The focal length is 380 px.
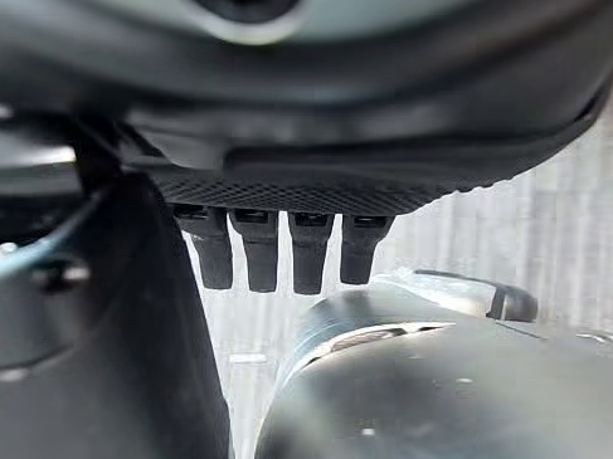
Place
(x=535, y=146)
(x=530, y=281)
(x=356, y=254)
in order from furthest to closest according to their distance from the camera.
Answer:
1. (x=530, y=281)
2. (x=356, y=254)
3. (x=535, y=146)

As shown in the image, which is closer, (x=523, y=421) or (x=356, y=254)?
(x=523, y=421)

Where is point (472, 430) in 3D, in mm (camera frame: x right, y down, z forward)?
(33, 40, 72)

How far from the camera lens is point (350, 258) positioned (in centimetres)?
16.2

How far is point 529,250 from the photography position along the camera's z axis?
56.4 cm

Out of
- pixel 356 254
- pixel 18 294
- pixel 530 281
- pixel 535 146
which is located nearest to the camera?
pixel 18 294

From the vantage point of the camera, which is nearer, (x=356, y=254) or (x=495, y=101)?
(x=495, y=101)

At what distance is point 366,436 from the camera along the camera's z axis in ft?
0.24

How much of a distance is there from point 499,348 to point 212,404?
8.4cm

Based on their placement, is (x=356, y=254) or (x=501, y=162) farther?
(x=356, y=254)

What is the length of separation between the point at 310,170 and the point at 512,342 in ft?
0.29

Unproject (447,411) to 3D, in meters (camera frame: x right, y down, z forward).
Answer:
(0.030, 0.039, 0.079)

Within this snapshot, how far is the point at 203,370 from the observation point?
6.7 centimetres

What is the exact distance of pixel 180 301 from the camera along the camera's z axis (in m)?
0.06

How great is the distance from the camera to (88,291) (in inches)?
1.87

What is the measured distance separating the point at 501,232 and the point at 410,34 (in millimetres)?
598

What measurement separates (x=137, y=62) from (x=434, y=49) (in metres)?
0.04

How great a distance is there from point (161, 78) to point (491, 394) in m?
0.09

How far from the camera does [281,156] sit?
6.6cm

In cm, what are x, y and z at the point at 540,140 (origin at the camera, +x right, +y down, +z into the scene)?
(4.1, -1.5, 6.6)

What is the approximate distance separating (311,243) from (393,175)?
7.3cm

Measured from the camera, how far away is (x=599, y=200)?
1.780ft

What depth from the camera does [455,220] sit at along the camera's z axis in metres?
0.59
